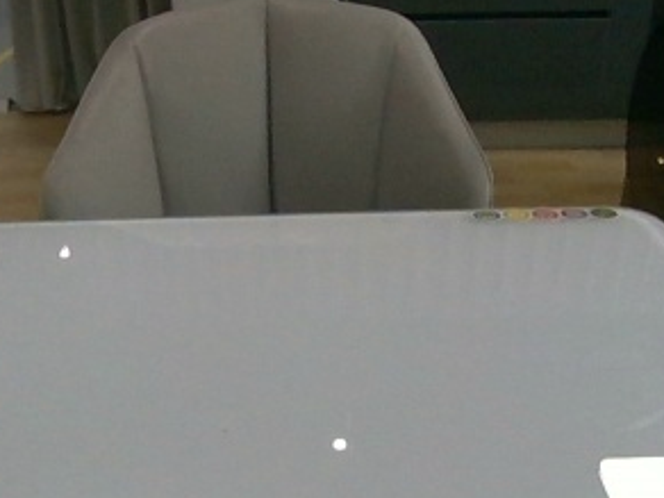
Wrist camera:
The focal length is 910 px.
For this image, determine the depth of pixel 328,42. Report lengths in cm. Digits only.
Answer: 103.5
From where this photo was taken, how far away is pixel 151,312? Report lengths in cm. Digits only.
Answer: 71.9
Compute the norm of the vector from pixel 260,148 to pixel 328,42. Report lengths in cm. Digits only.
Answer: 14.1
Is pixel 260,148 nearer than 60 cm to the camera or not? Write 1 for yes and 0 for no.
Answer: 0
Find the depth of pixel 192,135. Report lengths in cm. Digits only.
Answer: 103.3
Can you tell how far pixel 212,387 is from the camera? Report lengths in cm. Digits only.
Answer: 61.5
